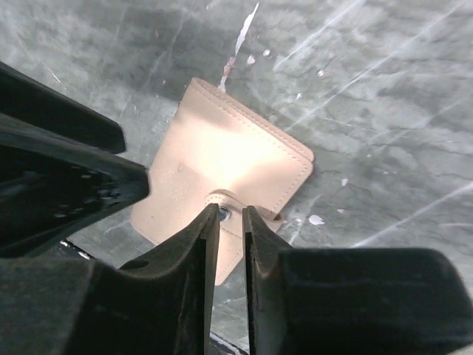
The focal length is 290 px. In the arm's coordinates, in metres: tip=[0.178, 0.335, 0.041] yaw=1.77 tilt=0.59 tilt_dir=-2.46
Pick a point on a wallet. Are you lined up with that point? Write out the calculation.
Wallet: at (222, 155)
Going straight down, the gripper lands at: (241, 200)
Error right in the image ≈ -0.011 m
Error up in the image ≈ 0.024 m
Image right, in the arm's axes = (cos(yaw), sin(yaw)) = (cos(1.77), sin(1.77)) = (-0.198, 0.980)
Image up, in the arm's axes = (-sin(yaw), cos(yaw)) = (-0.980, -0.198)
Move = error right · image right + error up · image up = -0.011 · (-0.198, 0.980) + 0.024 · (-0.980, -0.198) = (-0.021, -0.016) m
Goal = tip + move = (0.178, 0.335) + (-0.021, -0.016) = (0.157, 0.319) m
Length of the move = √((-0.021)² + (-0.016)²) = 0.026 m
Lined up (within 0.02 m)? 0.026 ≥ 0.02, so no
